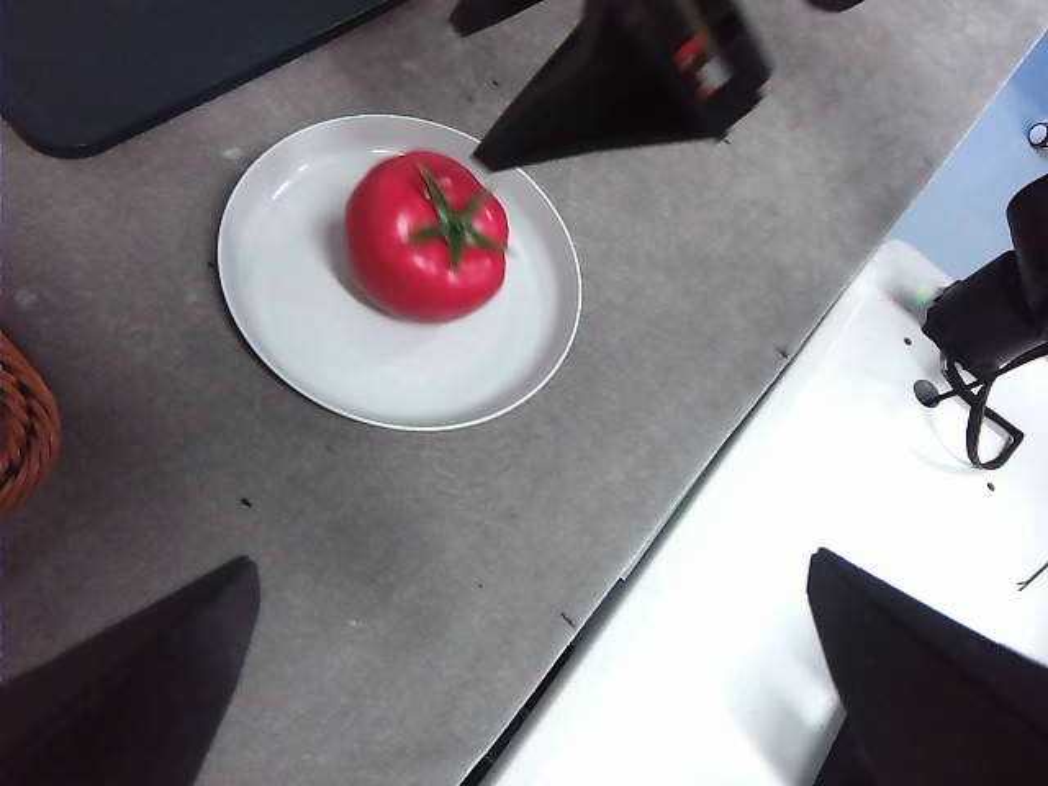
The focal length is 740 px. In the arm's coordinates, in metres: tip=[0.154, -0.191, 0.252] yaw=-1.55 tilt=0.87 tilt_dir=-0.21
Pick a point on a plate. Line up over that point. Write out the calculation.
Plate: pixel (311, 329)
Spot straight below the gripper: (399, 705)
Offset right in the picture ~ -0.059 m
Offset up in the picture ~ 0.171 m
Picture right, in the arm's axes = (cos(yaw), sin(yaw)) = (cos(-1.55), sin(-1.55)) = (0.021, -1.000)
Picture up, in the arm's axes = (-sin(yaw), cos(yaw)) = (1.000, 0.021)
Move = offset right * picture right + offset up * picture up = -0.059 * (0.021, -1.000) + 0.171 * (1.000, 0.021) = (0.170, 0.063) m
New position = tip + move = (0.154, -0.191) + (0.170, 0.063) = (0.324, -0.128) m
Distance to move = sqrt(0.170**2 + 0.063**2) = 0.181 m
Lined up already (within 0.02 m)? 0.181 >= 0.02, so no
